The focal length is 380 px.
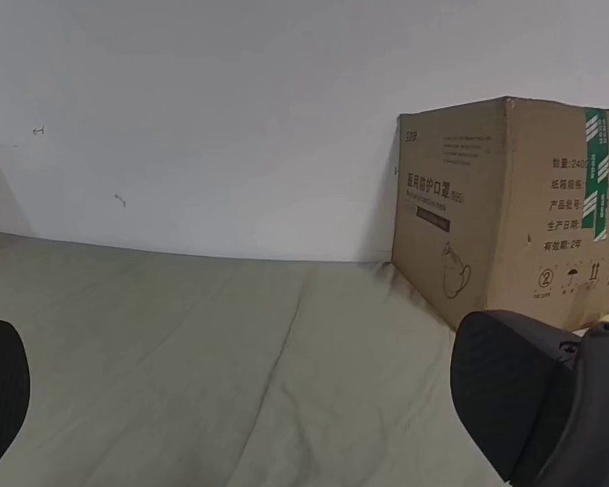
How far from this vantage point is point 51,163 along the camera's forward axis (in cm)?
110.5

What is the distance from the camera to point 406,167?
117.8 cm

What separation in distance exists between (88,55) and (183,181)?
0.557 meters

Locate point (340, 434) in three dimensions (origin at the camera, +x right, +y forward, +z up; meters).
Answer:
(0.058, 0.499, -0.267)

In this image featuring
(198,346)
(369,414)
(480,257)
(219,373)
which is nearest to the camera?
(369,414)

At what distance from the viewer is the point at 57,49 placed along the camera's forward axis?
39.25 inches

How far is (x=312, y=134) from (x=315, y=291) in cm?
50.7

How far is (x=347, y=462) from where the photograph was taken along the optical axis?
446 mm

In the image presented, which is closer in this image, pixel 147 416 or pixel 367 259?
pixel 147 416

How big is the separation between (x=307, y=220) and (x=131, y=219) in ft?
1.955

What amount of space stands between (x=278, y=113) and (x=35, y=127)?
2.883 feet

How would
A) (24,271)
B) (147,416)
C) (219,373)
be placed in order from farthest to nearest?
(24,271)
(219,373)
(147,416)

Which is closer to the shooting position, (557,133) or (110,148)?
(557,133)

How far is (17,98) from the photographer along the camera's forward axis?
102.1cm

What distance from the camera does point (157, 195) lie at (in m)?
1.181

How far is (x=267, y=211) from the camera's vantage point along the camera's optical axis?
1239 millimetres

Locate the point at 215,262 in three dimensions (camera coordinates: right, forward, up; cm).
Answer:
(-27.5, 117.3, -6.5)

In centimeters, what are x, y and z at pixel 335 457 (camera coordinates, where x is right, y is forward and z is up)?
(4.9, 45.3, -27.8)

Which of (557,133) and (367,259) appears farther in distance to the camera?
(367,259)

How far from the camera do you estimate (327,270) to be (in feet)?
3.898

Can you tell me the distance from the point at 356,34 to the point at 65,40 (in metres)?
1.031

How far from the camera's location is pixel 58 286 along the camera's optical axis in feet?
2.677

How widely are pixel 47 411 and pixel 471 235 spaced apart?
32.41 inches
